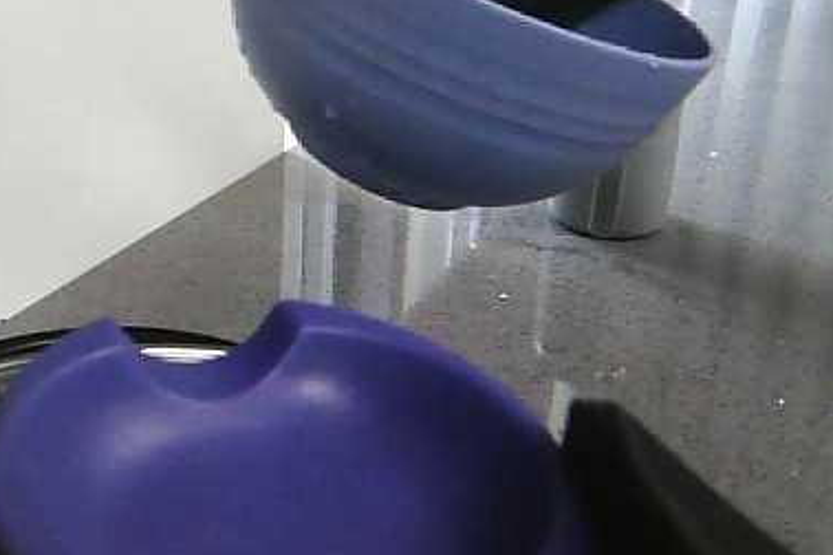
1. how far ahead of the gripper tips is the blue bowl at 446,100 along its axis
approximately 0.178 m
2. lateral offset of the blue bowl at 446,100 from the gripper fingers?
right by 0.044 m
